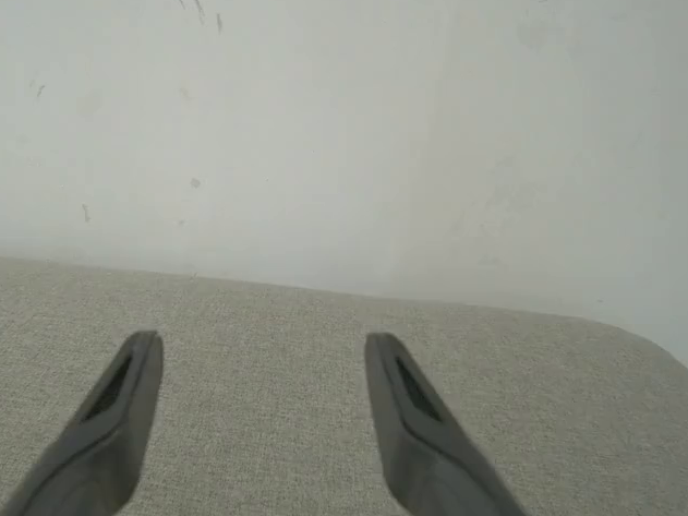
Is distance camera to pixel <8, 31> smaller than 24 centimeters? No.
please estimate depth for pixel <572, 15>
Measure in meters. 0.470
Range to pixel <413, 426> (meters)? 0.083
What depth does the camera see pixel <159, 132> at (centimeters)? 50.7
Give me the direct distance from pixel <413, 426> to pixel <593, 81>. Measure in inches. 19.4
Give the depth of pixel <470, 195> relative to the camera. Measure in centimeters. 55.0
